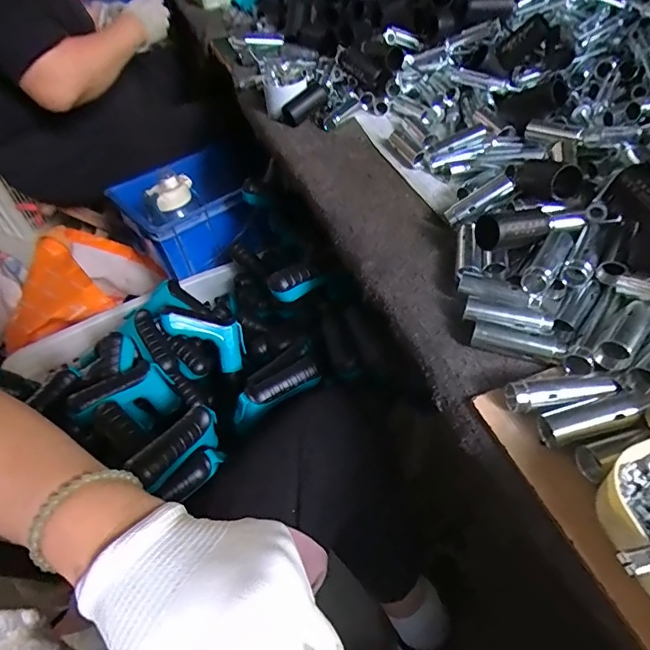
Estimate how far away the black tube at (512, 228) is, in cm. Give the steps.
Edges: (475, 234), (549, 226)
True span ≈ 6.9 cm
Apparent span = sqrt((549 - 475)^2 + (234 - 226)^2) = 74 px
Focal length ≈ 460 px
Distance from the camera = focal length * true span / apparent span = 460 * 6.9 / 74 = 42.9 cm
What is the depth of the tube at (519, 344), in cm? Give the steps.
Edges: (472, 334), (567, 352)
True span ≈ 7.7 cm
Apparent span = sqrt((567 - 472)^2 + (352 - 334)^2) = 97 px
Distance from the camera = focal length * true span / apparent span = 460 * 7.7 / 97 = 36.5 cm
